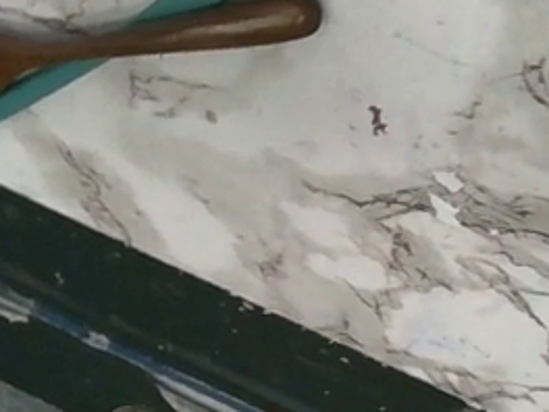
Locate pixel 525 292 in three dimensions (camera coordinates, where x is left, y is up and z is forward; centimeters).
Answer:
(-7.6, -2.6, 26.7)

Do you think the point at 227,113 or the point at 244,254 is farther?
the point at 244,254

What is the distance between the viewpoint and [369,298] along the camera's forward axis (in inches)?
11.63

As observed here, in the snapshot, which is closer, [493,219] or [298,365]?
[493,219]

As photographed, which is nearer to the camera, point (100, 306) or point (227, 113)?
point (227, 113)

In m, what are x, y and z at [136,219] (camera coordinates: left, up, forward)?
(0.048, -0.005, 0.321)

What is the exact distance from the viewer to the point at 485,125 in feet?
0.79

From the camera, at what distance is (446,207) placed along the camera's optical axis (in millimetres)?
261

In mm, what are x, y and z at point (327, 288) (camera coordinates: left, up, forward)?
(-18, -28, 301)

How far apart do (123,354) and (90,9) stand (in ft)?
0.50

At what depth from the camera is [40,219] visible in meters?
0.34

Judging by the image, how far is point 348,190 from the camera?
10.76 inches

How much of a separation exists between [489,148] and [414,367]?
9.5cm

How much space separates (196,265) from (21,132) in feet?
0.24

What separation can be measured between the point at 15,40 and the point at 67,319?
0.13m

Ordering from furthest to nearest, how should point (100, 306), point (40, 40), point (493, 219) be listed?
point (100, 306), point (40, 40), point (493, 219)

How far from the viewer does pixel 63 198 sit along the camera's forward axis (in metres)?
0.33

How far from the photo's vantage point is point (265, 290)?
12.40 inches

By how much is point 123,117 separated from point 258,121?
49 mm

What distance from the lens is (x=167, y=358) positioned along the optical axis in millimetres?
365

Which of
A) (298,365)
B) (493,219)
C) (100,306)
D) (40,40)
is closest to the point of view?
(493,219)

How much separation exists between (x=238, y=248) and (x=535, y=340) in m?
0.10

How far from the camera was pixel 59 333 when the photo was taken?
377mm
